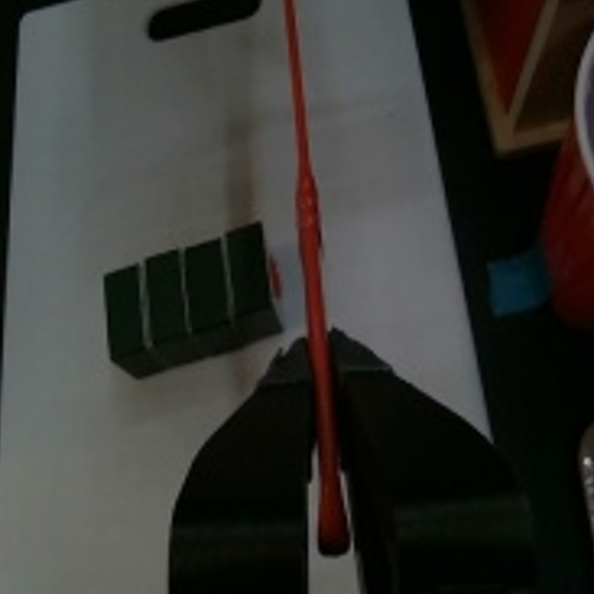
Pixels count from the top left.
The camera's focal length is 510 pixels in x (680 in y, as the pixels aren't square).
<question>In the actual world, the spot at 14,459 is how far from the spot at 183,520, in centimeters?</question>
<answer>26.1 centimeters</answer>
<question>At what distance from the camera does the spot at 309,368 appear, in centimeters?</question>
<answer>11.6 centimeters</answer>
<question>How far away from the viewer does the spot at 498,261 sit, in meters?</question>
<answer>0.278 meters</answer>
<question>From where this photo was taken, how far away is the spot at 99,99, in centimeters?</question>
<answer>34.2 centimeters</answer>
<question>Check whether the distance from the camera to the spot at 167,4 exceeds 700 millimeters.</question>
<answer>no</answer>
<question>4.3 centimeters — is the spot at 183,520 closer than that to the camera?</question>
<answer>no</answer>
